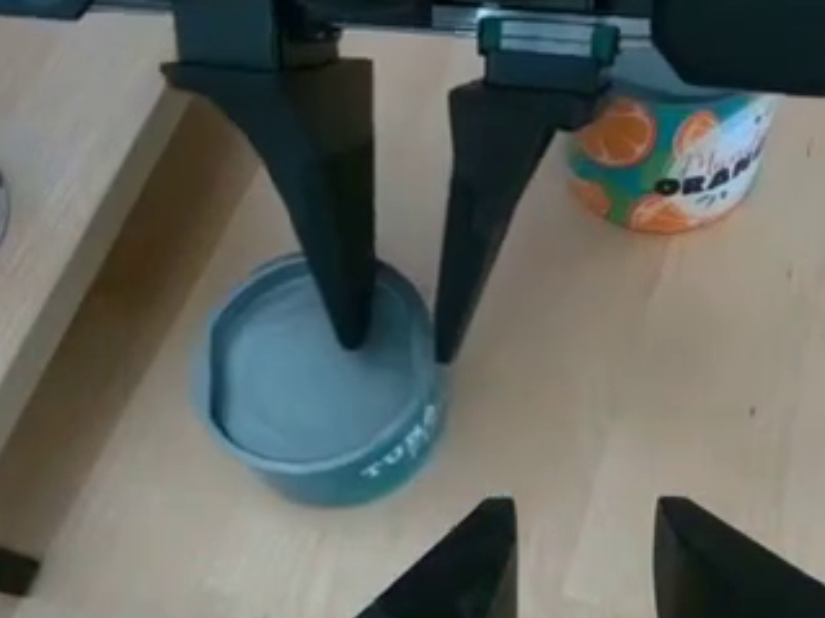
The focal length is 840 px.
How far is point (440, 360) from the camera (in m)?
0.215
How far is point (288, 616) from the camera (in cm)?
22.2
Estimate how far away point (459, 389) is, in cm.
24.7
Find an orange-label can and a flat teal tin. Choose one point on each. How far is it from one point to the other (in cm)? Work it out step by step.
Orange-label can: at (665, 156), depth ≈ 23.1 cm
Flat teal tin: at (316, 394), depth ≈ 21.8 cm
Gap in the image plane ≈ 11.4 cm
Depth gap = 23.1 − 21.8 = 1.3 cm
Total distance = √(gap in the image plane² + depth gap²) = √(11.4² + 1.3²) = 11.5 cm
